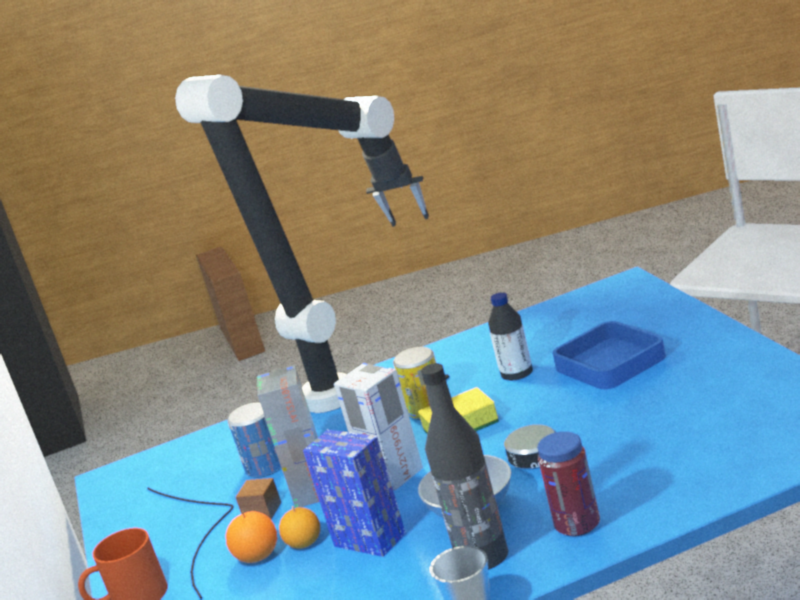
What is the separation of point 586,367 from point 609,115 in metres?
2.986

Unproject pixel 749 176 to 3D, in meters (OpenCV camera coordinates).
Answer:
(0.966, -0.341, 3.336)

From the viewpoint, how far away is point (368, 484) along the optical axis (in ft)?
5.656

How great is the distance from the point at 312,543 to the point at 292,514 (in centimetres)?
5.4

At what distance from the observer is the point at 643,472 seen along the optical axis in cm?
179.2

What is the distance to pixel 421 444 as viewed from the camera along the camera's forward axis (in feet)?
6.681

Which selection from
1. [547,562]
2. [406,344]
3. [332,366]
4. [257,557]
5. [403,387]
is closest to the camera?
[547,562]

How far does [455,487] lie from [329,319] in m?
0.658

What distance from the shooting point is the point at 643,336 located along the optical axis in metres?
2.140

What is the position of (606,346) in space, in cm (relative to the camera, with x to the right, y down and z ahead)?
(37.5, 8.4, 219.1)

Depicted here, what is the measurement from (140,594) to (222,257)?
119.39 inches

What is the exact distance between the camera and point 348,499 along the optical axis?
1.744 m

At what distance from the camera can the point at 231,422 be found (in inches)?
80.40

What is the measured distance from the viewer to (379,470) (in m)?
1.743

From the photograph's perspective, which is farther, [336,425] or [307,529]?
[336,425]

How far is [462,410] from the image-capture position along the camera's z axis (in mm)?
2025

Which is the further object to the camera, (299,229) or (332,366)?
(299,229)

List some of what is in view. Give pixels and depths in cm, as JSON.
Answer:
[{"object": "box", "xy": [355, 492], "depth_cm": 172.7}]
